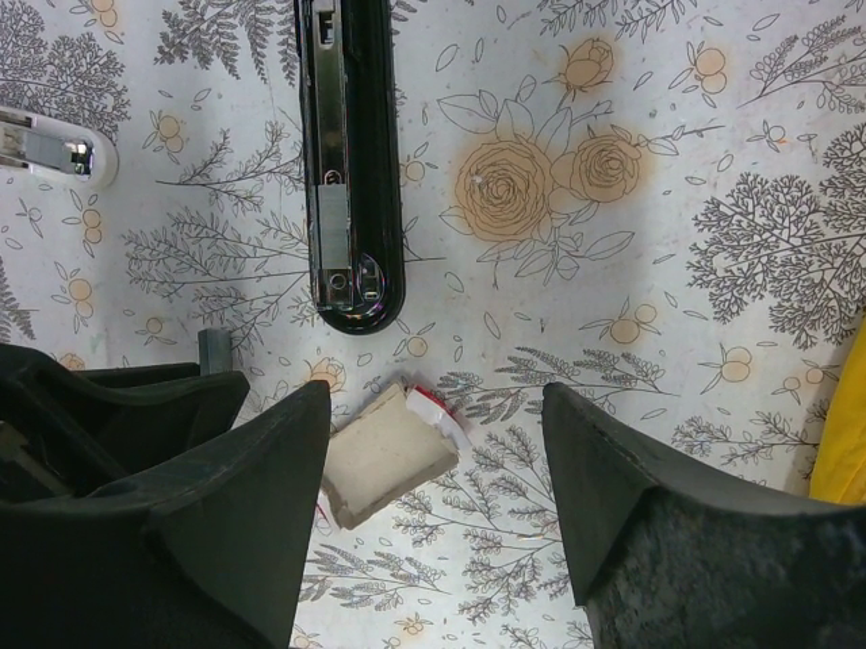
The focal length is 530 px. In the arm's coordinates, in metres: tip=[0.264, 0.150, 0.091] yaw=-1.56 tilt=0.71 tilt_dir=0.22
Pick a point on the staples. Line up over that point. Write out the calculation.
Staples: pixel (214, 349)
Going straight down, the gripper lands at: (473, 338)
Gap right in the picture ~ -0.123 m
Gap up in the picture ~ -0.009 m
Picture right, in the arm's axes = (cos(yaw), sin(yaw)) = (cos(-1.56), sin(-1.56)) = (0.011, -1.000)
Picture up, in the arm's axes = (-sin(yaw), cos(yaw)) = (1.000, 0.011)
Move = gap right * picture right + gap up * picture up = -0.123 * (0.011, -1.000) + (-0.009) * (1.000, 0.011) = (-0.010, 0.123) m
Target = tip + move = (0.264, 0.150) + (-0.010, 0.123) = (0.254, 0.273) m
Length of the move = sqrt((-0.010)**2 + 0.123**2) = 0.123 m
Lined up before the move (within 0.02 m)? 0.123 >= 0.02, so no
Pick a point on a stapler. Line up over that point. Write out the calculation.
Stapler: pixel (348, 162)
Going straight down, the gripper lands at: (473, 338)
Gap right in the picture ~ -0.043 m
Gap up in the picture ~ 0.071 m
Picture right, in the arm's axes = (cos(yaw), sin(yaw)) = (cos(-1.56), sin(-1.56)) = (0.011, -1.000)
Picture up, in the arm's axes = (-sin(yaw), cos(yaw)) = (1.000, 0.011)
Move = gap right * picture right + gap up * picture up = -0.043 * (0.011, -1.000) + 0.071 * (1.000, 0.011) = (0.071, 0.044) m
Target = tip + move = (0.264, 0.150) + (0.071, 0.044) = (0.335, 0.194) m
Length of the move = sqrt(0.071**2 + 0.044**2) = 0.084 m
Lined up before the move (within 0.02 m)? 0.084 >= 0.02, so no
